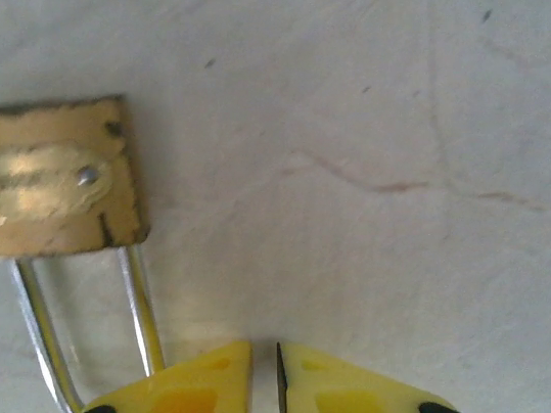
Compare the spot at pixel (203, 63) with the spot at pixel (406, 316): which one is closer to the camera?
Answer: The spot at pixel (203, 63).
Guess how far the spot at pixel (82, 18) is from the lens.
Answer: 67 mm.
How far from the camera would you say the spot at pixel (72, 248) is?
Answer: 67 mm.
Is it more than 50 mm from the camera to the spot at pixel (281, 240)? True or false?
Answer: True.
